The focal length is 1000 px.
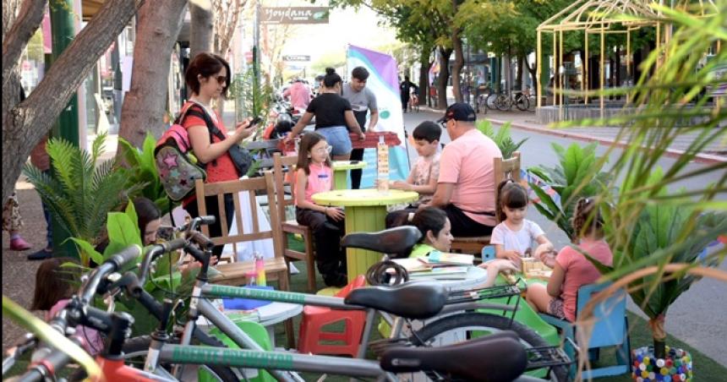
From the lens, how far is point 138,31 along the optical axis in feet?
31.3

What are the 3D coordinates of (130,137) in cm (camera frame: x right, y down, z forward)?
(-216, -50, 924)

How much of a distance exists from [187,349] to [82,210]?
13.5 feet

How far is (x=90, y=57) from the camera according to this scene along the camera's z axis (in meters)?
5.46

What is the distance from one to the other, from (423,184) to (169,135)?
2.80 metres

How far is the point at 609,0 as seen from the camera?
90.5 feet

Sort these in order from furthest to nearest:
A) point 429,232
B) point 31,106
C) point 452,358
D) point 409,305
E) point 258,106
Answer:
point 258,106 → point 429,232 → point 31,106 → point 409,305 → point 452,358

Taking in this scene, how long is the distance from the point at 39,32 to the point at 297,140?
5.64m

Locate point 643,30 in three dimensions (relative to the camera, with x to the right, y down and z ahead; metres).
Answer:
(11.14, -6.40, 39.59)

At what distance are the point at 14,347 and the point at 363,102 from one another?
12.7 m

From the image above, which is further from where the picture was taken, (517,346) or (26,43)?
(26,43)

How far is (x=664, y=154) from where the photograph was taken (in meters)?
1.12

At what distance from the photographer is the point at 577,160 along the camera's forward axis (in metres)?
6.98

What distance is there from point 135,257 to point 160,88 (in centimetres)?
673

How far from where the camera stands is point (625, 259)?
14.4 feet

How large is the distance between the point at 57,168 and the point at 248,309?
2231mm

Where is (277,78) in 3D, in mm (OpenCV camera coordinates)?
(-3319, -4366, 38531)

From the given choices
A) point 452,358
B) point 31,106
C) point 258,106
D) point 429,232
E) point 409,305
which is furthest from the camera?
point 258,106

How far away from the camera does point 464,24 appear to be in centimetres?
4209

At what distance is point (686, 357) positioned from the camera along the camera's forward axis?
5.19 m

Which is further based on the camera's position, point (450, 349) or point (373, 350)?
point (373, 350)

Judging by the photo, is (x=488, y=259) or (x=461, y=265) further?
(x=488, y=259)

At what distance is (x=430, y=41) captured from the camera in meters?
49.4
